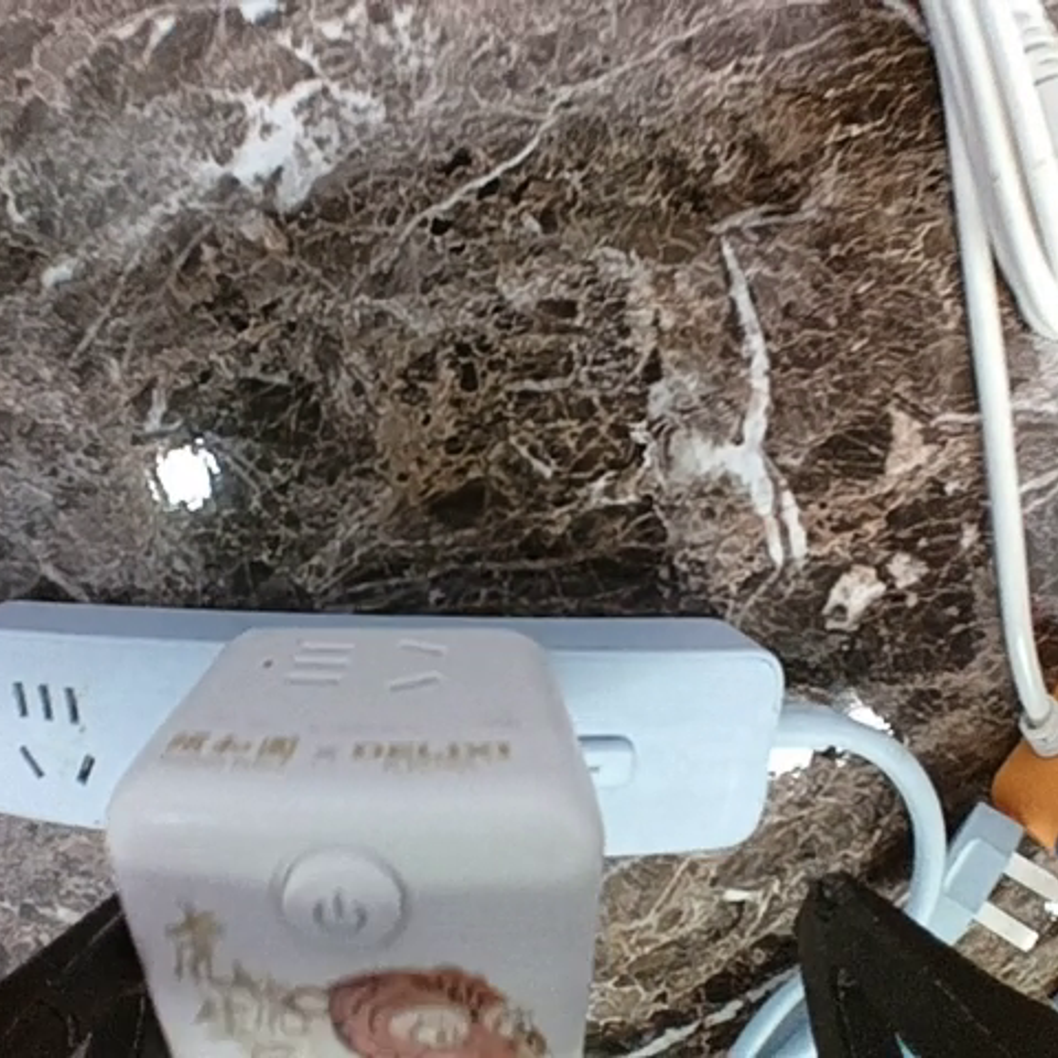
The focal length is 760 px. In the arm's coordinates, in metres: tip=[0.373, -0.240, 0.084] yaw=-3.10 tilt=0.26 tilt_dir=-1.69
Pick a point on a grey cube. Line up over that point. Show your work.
Grey cube: pixel (355, 849)
Going straight down, the gripper lands at: (497, 932)
Offset right in the picture ≈ -0.015 m
Offset up in the picture ≈ 0.025 m
Picture right, in the arm's axes = (cos(yaw), sin(yaw)) = (cos(-3.10), sin(-3.10)) = (-0.999, -0.042)
Picture up, in the arm's axes = (-sin(yaw), cos(yaw)) = (0.042, -0.999)
Move = offset right * picture right + offset up * picture up = -0.015 * (-0.999, -0.042) + 0.025 * (0.042, -0.999) = (0.016, -0.024) m
New position = tip + move = (0.373, -0.240) + (0.016, -0.024) = (0.389, -0.264) m
Distance to move = sqrt(0.016^2 + (-0.024)^2) = 0.029 m
Lined up to begin with (within 0.02 m)? 0.029 >= 0.02, so no
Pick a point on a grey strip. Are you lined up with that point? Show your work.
Grey strip: pixel (36, 728)
Going straight down, the gripper lands at: (497, 932)
Offset right in the picture ≈ -0.092 m
Offset up in the picture ≈ 0.009 m
Picture right, in the arm's axes = (cos(yaw), sin(yaw)) = (cos(-3.10), sin(-3.10)) = (-0.999, -0.042)
Picture up, in the arm's axes = (-sin(yaw), cos(yaw)) = (0.042, -0.999)
Move = offset right * picture right + offset up * picture up = -0.092 * (-0.999, -0.042) + 0.009 * (0.042, -0.999) = (0.092, -0.005) m
New position = tip + move = (0.373, -0.240) + (0.092, -0.005) = (0.465, -0.245) m
Distance to move = sqrt(0.092^2 + (-0.005)^2) = 0.092 m
Lined up (within 0.02 m)? 0.092 >= 0.02, so no
